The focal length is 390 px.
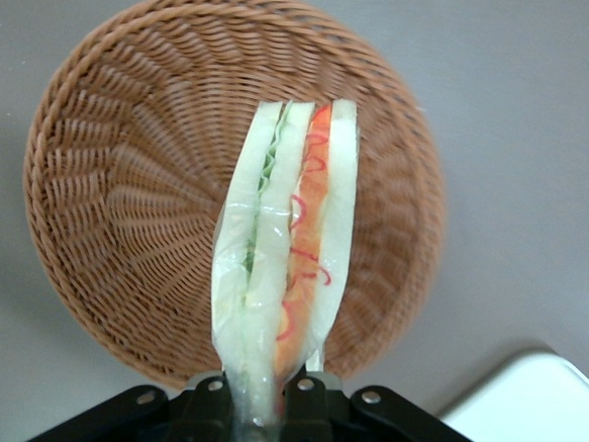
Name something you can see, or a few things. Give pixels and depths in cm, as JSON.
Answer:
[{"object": "round brown basket", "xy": [117, 203], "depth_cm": 32.0}, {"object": "sandwich", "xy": [284, 254], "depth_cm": 13.8}, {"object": "pale tray", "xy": [542, 406], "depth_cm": 34.2}]

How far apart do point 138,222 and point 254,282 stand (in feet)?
0.726

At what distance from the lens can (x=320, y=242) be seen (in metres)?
0.141

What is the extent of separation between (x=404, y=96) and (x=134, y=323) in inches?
10.51

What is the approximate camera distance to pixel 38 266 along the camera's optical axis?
0.355m

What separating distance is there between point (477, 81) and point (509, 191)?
87mm

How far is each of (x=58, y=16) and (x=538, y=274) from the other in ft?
1.397

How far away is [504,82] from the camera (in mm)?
281

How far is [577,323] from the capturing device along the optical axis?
321mm

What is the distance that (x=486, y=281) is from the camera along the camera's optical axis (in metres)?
0.320

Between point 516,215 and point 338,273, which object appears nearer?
point 338,273

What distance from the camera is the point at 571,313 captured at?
31.9 cm

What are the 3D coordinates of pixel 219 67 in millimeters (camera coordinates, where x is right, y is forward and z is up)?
(-54, 286, 111)

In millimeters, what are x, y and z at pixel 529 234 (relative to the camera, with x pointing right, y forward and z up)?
(187, 306, -10)

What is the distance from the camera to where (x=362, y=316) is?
296mm

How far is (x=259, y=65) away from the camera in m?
0.281

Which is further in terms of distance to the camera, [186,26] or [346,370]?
[346,370]

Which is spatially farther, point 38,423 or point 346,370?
point 38,423
